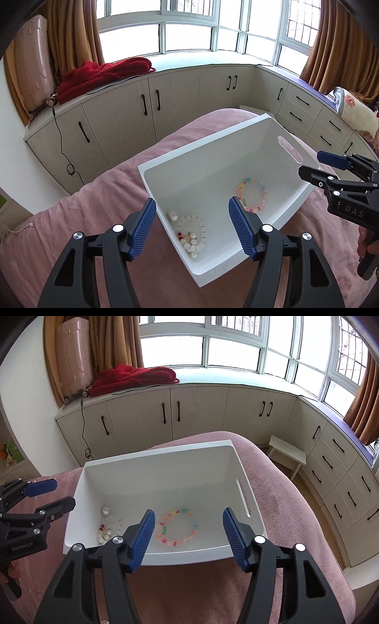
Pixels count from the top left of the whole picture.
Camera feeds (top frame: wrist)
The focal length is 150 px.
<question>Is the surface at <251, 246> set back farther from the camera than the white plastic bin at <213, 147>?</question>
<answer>No</answer>
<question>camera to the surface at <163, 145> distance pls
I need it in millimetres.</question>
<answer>About 388 millimetres</answer>
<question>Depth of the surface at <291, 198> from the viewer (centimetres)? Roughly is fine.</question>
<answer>About 26 centimetres</answer>
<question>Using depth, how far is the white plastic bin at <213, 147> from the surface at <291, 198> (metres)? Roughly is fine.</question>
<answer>About 0.21 metres</answer>
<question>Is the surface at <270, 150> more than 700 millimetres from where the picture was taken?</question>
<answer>No</answer>
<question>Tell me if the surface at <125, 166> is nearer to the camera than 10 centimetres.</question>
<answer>No</answer>
